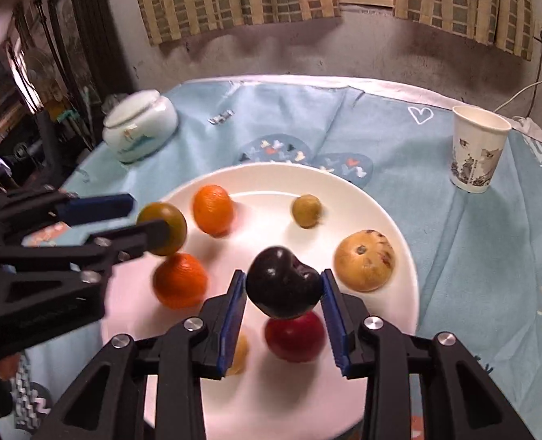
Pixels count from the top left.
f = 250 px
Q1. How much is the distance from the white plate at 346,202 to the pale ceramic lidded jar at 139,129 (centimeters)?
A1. 31.4 centimeters.

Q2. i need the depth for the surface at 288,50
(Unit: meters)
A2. 0.802 meters.

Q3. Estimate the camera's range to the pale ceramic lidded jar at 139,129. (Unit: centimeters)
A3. 32.4 centimeters.

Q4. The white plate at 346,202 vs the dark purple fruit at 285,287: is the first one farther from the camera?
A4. Yes.

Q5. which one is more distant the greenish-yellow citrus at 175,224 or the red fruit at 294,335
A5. The greenish-yellow citrus.

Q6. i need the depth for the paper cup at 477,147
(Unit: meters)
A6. 0.172 meters.

